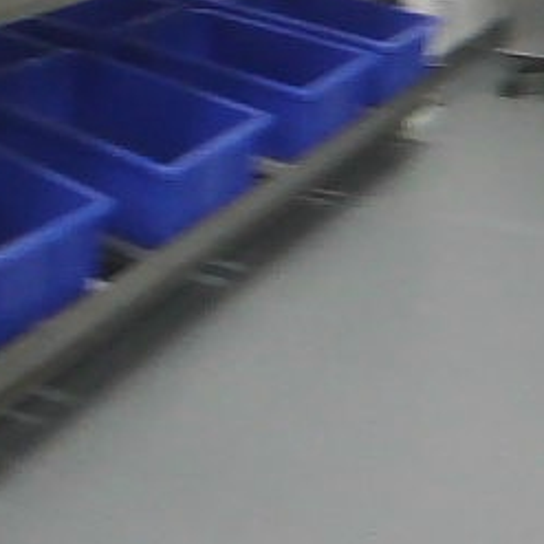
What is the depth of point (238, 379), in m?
1.922
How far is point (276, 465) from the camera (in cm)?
164.8
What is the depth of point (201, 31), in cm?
269.0
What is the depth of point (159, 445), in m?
1.714
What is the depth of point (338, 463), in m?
1.655
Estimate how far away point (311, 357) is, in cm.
194.8
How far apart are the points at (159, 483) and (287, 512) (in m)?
0.204
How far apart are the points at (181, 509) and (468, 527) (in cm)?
40.5
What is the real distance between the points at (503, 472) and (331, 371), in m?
0.396
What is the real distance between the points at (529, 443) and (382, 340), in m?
0.420
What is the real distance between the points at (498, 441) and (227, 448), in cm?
42.3
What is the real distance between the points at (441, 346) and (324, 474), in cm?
42.3
